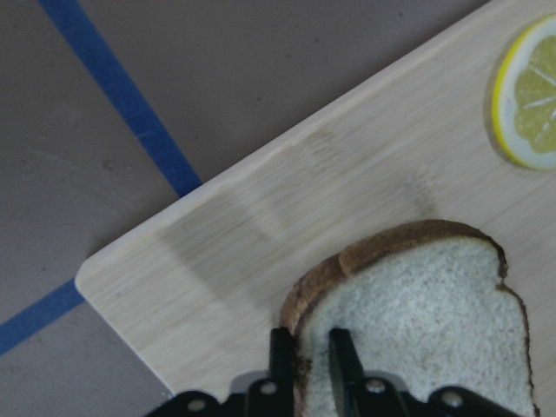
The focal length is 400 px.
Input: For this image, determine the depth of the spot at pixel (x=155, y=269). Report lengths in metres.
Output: Approximately 0.139 m.
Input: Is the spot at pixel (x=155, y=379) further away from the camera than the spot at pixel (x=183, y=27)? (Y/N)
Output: Y.
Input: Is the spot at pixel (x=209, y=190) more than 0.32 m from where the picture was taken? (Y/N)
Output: N.
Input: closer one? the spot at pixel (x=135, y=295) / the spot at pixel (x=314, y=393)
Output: The spot at pixel (x=314, y=393).
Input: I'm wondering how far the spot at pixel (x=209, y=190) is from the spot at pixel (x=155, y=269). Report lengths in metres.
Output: Approximately 0.033 m.
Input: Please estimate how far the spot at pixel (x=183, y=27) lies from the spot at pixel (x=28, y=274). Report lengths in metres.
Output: Approximately 0.103 m.
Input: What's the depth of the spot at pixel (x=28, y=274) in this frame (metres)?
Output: Approximately 0.144 m.
